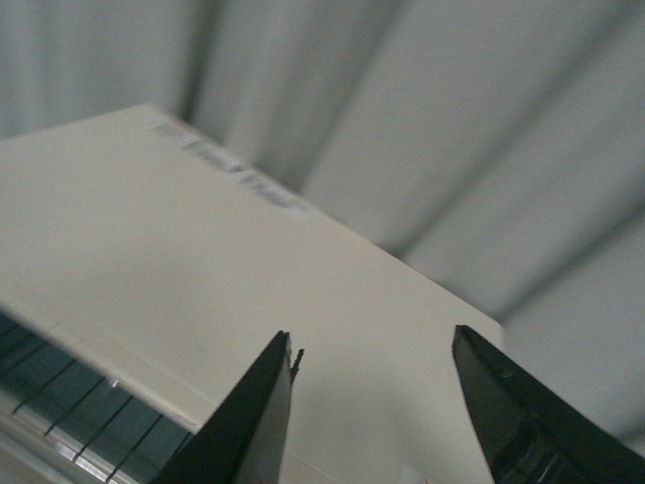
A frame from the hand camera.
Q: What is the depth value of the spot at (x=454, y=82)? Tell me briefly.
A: Estimated at 0.25 metres.
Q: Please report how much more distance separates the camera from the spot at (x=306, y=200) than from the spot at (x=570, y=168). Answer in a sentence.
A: Depth difference is 0.08 metres.
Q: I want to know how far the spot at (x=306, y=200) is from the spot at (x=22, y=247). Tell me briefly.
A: Approximately 0.20 metres.
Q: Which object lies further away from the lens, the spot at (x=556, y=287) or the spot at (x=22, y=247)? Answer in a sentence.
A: The spot at (x=556, y=287) is more distant.
